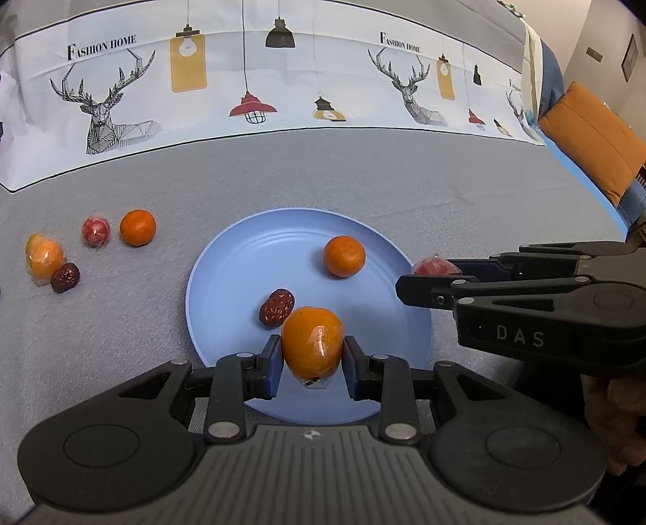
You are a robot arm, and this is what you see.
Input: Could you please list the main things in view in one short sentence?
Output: Small fruits, a plate, black grippers, a printed cloth and a cushion are in view.
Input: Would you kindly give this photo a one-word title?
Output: Sorting
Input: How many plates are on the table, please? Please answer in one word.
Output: One
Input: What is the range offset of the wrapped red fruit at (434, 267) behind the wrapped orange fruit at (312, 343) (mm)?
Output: 38 mm.
